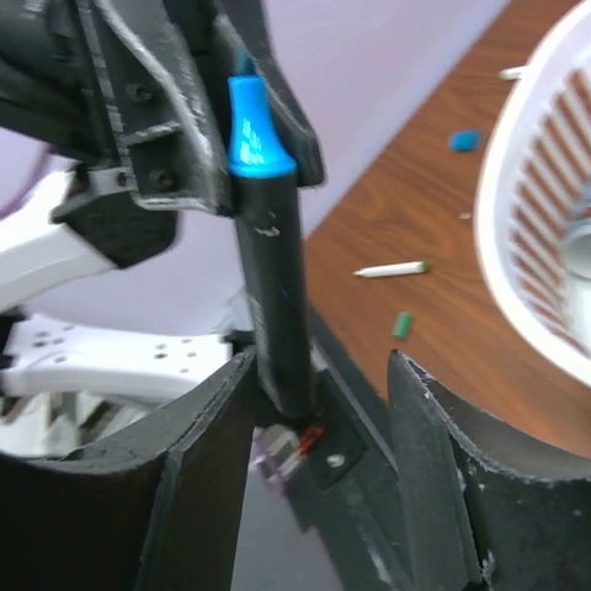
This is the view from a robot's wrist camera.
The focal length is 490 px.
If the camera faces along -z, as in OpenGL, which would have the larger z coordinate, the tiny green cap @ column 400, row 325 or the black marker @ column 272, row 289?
the black marker

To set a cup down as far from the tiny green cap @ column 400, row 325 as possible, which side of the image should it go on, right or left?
left

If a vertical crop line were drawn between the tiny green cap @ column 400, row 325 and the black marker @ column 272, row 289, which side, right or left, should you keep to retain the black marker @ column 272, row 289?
left

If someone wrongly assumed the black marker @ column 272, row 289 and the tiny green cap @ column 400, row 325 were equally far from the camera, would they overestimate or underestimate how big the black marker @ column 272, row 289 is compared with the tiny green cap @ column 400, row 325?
overestimate

